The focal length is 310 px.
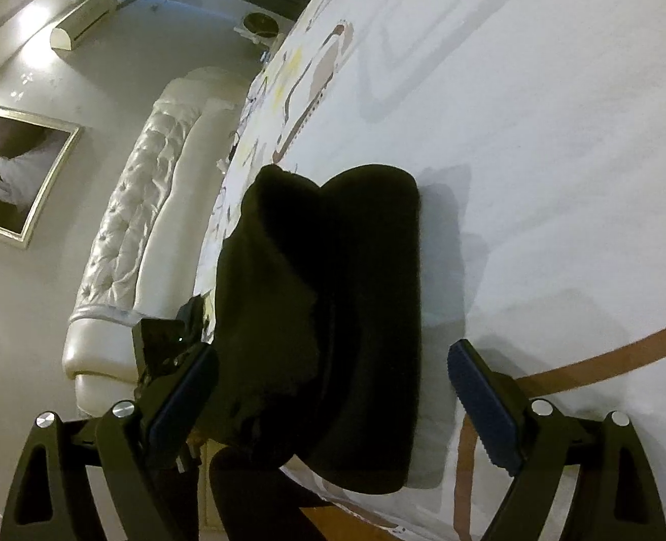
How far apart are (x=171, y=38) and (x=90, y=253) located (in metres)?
2.096

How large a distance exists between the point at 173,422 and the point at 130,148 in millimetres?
2103

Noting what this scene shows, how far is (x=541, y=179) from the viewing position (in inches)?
4.02

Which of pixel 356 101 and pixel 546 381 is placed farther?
pixel 356 101

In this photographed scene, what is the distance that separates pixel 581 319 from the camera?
79 mm

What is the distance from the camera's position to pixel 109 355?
0.994m

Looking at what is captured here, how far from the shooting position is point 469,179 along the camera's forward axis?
13.9 centimetres

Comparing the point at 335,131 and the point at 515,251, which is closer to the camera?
the point at 515,251

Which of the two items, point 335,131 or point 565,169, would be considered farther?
point 335,131

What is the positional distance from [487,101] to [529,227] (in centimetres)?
7.9

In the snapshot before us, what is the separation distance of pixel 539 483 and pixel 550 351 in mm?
57

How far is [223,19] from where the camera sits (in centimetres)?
222.8

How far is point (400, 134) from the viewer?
0.200 meters

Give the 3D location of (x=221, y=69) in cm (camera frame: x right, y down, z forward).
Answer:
(-78.6, -139.5, 173.2)

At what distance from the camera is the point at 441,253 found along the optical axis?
0.485ft

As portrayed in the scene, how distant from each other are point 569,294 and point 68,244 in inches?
77.08

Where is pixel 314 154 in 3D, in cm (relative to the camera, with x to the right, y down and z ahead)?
(-2.2, -13.6, 34.8)

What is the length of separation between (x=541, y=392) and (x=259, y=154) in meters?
0.773

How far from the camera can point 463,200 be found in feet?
0.462

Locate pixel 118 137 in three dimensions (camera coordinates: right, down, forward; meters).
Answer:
(-1.409, -0.856, 1.530)

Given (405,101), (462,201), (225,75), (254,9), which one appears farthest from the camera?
(254,9)

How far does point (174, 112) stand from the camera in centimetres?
149.8

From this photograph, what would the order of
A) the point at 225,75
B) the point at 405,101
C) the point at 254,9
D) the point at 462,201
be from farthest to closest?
the point at 254,9
the point at 225,75
the point at 405,101
the point at 462,201
